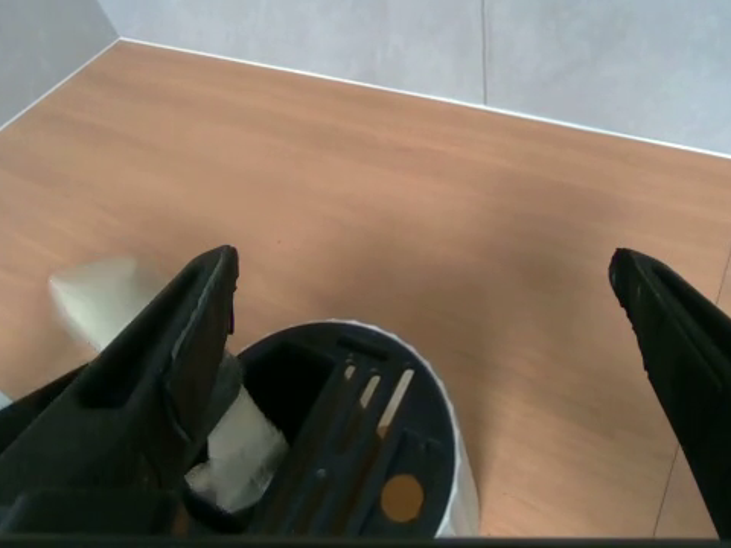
Query: Distance, the surface at x=245, y=299 to the surface at x=555, y=308? Measure in millimetres.
Result: 347 mm.
Query: Compute the depth of the surface at x=347, y=524 in camera coordinates. Measure in millimetres.
Result: 231 mm.
Query: How far do you reckon the surface at x=436, y=338 is from the surface at x=212, y=197? Measure in millimetres.
Result: 412 mm.
Query: Let me know the depth of the surface at x=212, y=197. Measure in millimetres.
Result: 734 mm.
Query: As seen in the photo, which lies farther from the camera: the surface at x=535, y=443 or the surface at x=555, y=308?
Result: The surface at x=555, y=308.
Query: Can you tell how far the surface at x=436, y=338 is from the camera? Measure in millimetres.
Result: 507 mm.
